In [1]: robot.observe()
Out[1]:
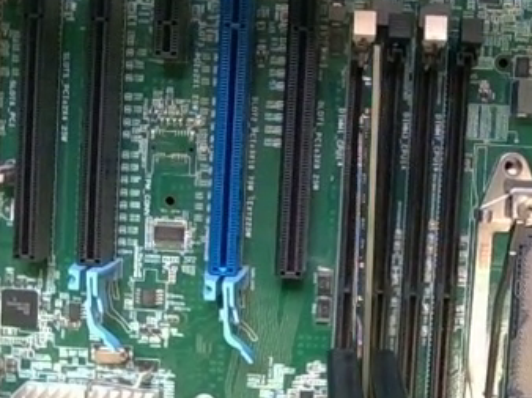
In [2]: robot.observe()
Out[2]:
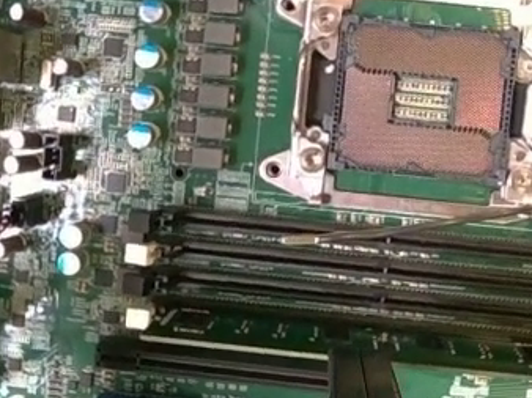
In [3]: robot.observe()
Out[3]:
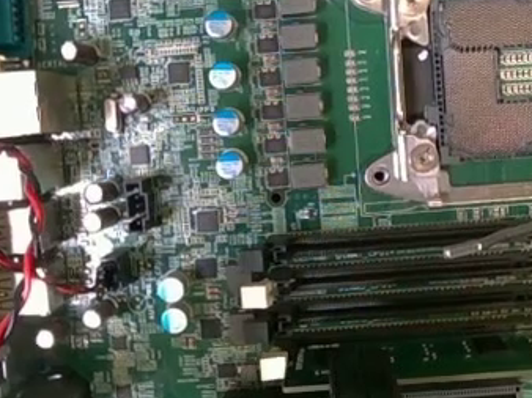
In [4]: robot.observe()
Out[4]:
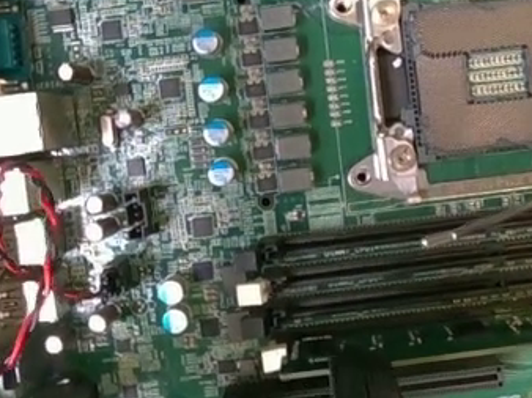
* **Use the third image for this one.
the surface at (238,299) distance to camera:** 19.6 cm
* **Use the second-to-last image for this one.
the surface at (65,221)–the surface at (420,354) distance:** 11.5 cm
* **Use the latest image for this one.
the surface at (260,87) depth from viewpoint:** 20.0 cm
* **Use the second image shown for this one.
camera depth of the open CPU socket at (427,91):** 20.2 cm
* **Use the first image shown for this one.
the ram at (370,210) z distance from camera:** 19.2 cm
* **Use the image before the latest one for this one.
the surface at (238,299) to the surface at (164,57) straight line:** 7.8 cm
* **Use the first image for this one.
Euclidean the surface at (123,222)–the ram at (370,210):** 7.9 cm
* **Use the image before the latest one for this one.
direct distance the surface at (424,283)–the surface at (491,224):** 2.8 cm
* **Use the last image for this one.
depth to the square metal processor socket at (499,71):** 19.3 cm
